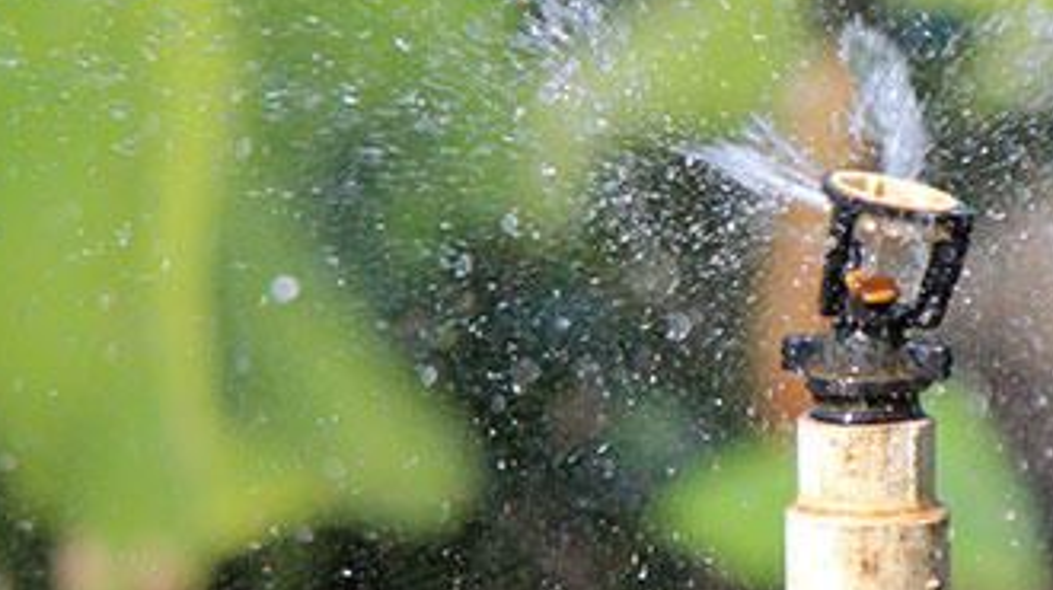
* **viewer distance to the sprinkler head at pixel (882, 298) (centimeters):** 78
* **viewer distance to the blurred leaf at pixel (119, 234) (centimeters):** 102
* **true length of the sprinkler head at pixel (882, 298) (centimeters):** 4
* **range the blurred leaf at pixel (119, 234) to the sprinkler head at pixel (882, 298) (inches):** 12
